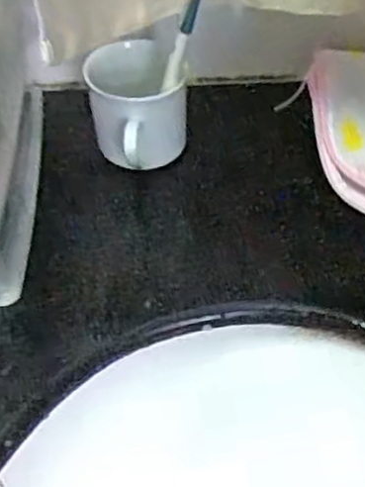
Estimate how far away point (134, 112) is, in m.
0.51
